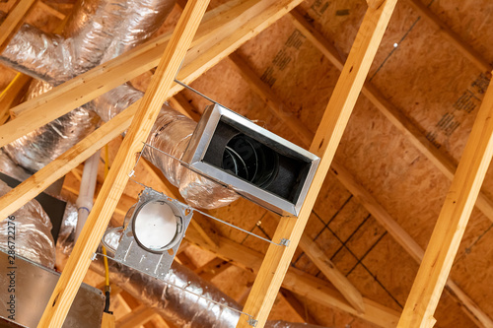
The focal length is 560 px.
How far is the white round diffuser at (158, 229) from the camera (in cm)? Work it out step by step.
Edges: (155, 200), (155, 252)
Real size ~ 15.5 cm
Apparent size = 252 - 200 = 52 px
Depth = focal length * real size / apparent size = 560 * 15.5 / 52 = 166.9 cm
